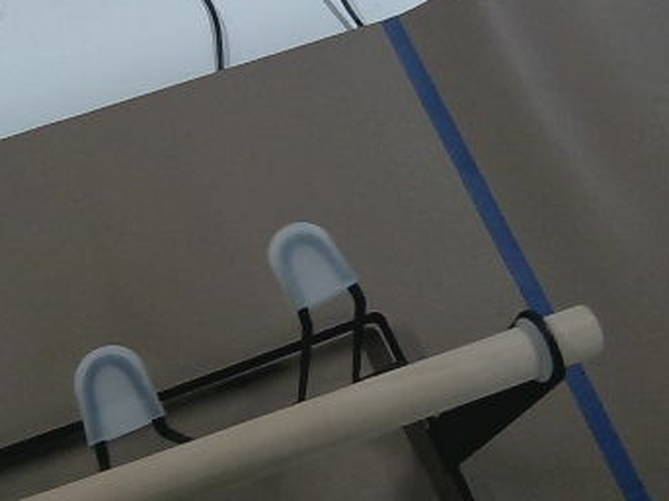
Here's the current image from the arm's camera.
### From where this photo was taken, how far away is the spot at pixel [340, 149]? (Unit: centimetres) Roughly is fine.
46

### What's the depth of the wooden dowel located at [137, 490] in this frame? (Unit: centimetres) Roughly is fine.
22

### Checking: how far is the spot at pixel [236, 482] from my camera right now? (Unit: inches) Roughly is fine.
9

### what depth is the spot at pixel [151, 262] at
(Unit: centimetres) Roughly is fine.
43

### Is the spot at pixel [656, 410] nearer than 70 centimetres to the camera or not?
yes

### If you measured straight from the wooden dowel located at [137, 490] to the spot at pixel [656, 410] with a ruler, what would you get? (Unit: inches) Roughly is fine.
11

